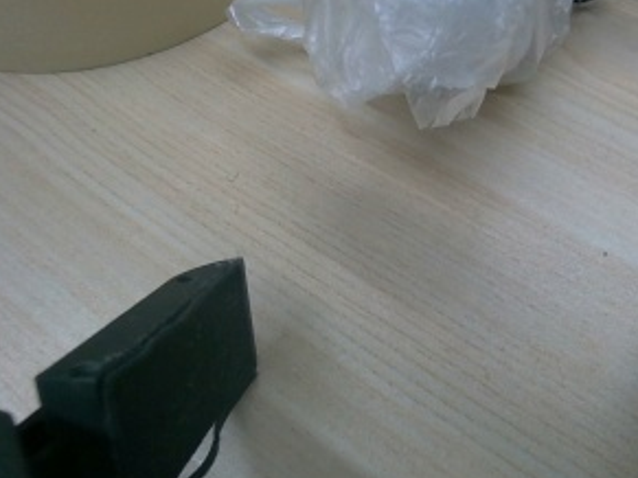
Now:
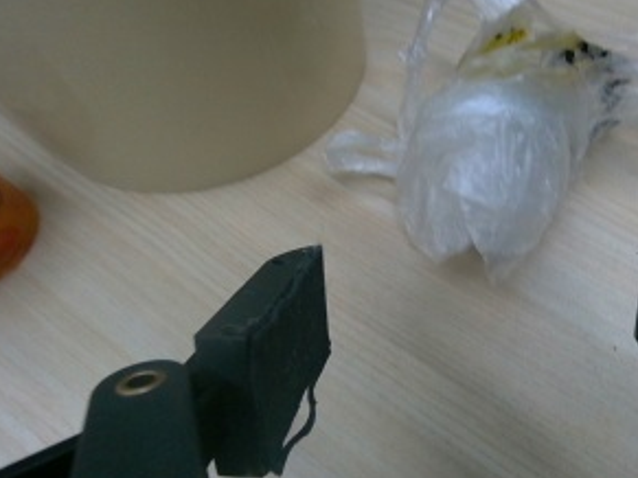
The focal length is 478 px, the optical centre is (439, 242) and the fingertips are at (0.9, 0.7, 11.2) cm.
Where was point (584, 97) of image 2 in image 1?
out of view
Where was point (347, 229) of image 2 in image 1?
[264, 112]
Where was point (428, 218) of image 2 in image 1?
[340, 51]
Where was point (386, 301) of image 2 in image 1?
[308, 196]
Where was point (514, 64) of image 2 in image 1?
out of view
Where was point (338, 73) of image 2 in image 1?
out of view
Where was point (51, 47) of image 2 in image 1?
out of view
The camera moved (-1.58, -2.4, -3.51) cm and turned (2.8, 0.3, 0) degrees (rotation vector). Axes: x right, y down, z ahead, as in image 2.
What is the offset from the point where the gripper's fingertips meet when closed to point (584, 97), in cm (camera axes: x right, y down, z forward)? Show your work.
Match in image 1: out of view, so can't triangulate
Depth by eye ~ 14.0 cm
Right of the camera = (x - centre x) * depth / focal length = (584 - 439) * 14.0 / 478 = 4.2 cm
Down from the camera = (y - centre y) * depth / focal length = (97 - 242) * 14.0 / 478 = -4.2 cm
From the fingertips = (right, down, depth) - fingertips = (4.2, -4.2, 14.0) - (0.9, 0.7, 11.2) = (3.3, -4.9, 2.8) cm
Between the fingers? no
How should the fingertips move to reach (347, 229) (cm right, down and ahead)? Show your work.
Match in image 1: (264, 112)
Lens distortion: small
Without the rotation = (264, 112) rotated by (-2.8, -0.3, 0) degrees = (263, 137)
Parallax in y = 137 - 229 = -92 px
Pixels from centre = 137 - 242 = -105 px
Depth = (focal length * move down - pixels from centre * move ahead) / parallax = (478 * (-2.4) - (-105) * (-3.51)) / (-92) = (-1147.2 - 368.55) / (-92) = -1515.75 / (-92) = 16.5 cm
Right of the camera = (x - centre x) * depth / focal length = (347 - 439) * 16.5 / 478 = -3.2 cm
Down from the camera = (y - centre y) * depth / focal length = (229 - 242) * 16.5 / 478 = -0.4 cm
From the fingertips = (right, down, depth) - fingertips = (-3.2, -0.4, 16.5) - (0.9, 0.7, 11.2) = (-4.1, -1.1, 5.3) cm
Between the fingers? no
